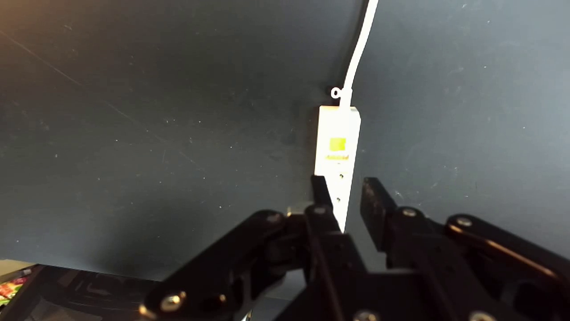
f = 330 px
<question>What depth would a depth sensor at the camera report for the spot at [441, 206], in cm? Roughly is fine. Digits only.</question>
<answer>52</answer>
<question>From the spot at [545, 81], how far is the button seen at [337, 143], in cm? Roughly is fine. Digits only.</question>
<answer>27</answer>
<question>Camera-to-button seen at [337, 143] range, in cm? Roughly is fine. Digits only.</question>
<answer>43</answer>
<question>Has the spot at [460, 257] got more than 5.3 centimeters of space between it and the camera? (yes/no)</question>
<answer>yes</answer>
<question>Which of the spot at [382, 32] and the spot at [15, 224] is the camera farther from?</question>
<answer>spot at [15, 224]</answer>
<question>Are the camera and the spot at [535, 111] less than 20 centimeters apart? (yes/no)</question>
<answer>no</answer>
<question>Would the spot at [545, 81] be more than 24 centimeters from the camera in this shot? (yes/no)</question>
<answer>yes</answer>
